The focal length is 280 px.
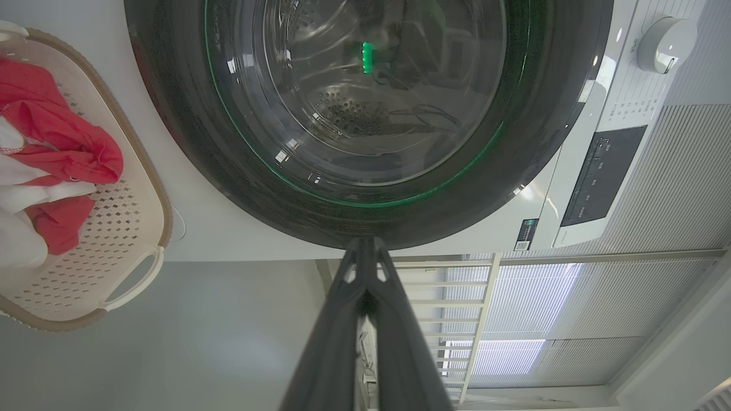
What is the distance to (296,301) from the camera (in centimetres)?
137.1

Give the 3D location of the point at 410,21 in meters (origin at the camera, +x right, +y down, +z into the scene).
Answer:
(0.048, -0.227, 0.309)

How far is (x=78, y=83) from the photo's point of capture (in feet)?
1.033

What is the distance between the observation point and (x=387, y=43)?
32.8 centimetres

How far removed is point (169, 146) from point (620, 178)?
66.5 cm

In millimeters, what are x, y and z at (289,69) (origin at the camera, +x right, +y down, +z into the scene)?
(-103, -197, 357)

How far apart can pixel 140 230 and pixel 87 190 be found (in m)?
0.098

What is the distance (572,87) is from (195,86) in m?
0.406

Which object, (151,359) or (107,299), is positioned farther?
(151,359)

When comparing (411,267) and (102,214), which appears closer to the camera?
(102,214)

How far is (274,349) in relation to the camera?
1114 mm

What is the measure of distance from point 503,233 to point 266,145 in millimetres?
389

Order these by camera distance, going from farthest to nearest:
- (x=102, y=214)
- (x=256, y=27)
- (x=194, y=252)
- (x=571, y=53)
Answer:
(x=194, y=252) > (x=102, y=214) > (x=256, y=27) > (x=571, y=53)

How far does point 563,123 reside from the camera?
11.71 inches

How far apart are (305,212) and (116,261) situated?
0.283 meters

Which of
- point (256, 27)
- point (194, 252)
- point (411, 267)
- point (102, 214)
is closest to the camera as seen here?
point (256, 27)

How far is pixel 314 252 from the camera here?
0.501 m

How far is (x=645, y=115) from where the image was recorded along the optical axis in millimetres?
343

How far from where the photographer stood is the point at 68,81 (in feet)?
1.011

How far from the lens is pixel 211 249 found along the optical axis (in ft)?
1.676

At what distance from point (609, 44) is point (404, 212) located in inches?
11.81

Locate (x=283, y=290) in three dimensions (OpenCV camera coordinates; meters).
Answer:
(-0.376, 0.317, 1.229)

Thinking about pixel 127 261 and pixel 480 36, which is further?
pixel 127 261
